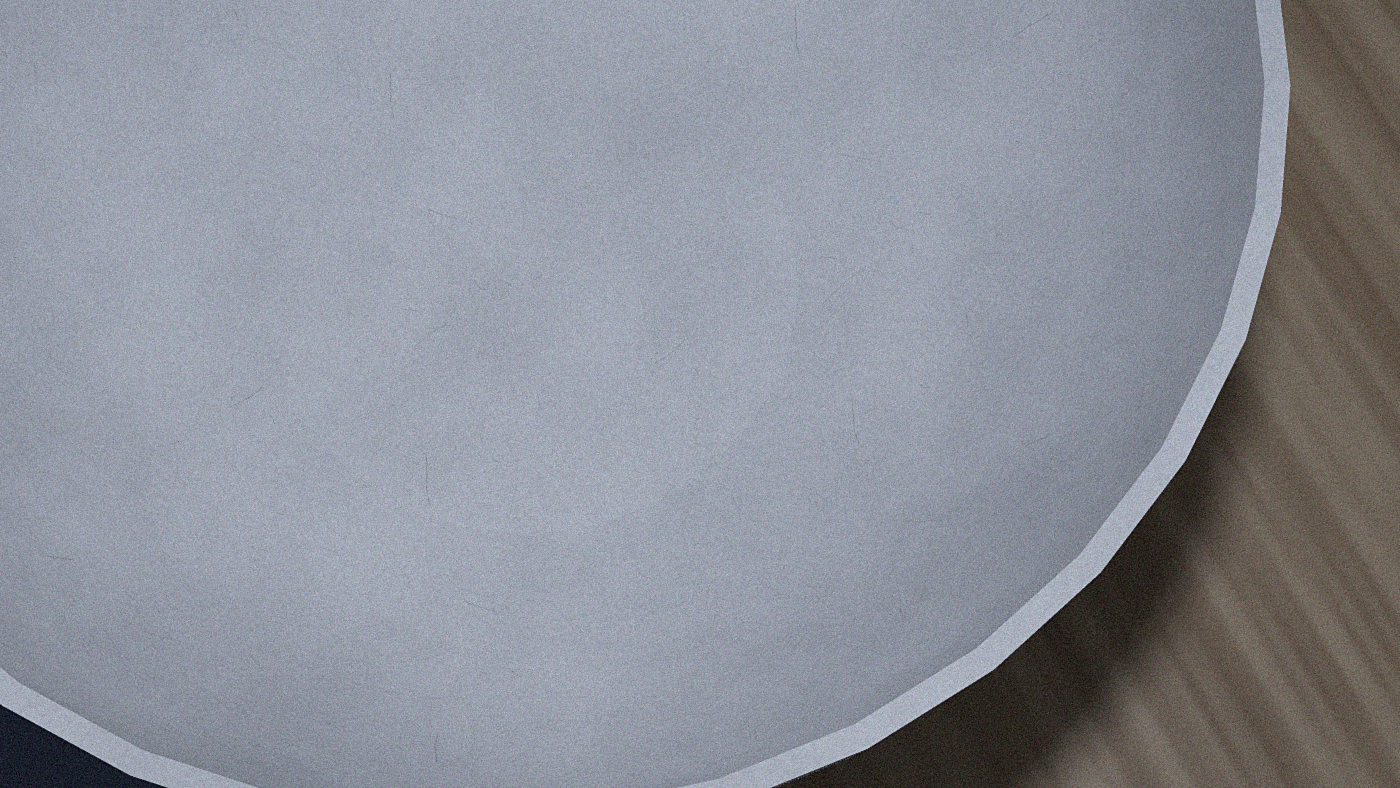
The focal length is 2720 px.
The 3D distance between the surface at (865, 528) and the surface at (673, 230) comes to 6 cm.
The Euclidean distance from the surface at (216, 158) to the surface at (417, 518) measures 6 cm.
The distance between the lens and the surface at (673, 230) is 39 cm.
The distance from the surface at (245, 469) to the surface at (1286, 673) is 15 cm.
